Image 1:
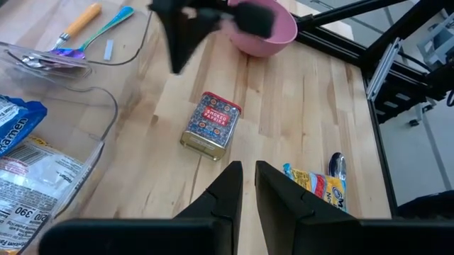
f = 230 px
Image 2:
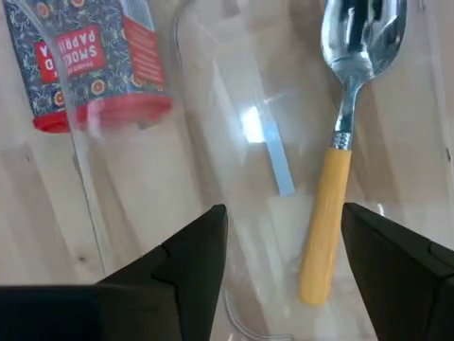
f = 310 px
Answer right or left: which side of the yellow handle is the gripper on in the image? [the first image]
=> right
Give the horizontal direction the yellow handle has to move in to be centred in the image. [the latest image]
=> left
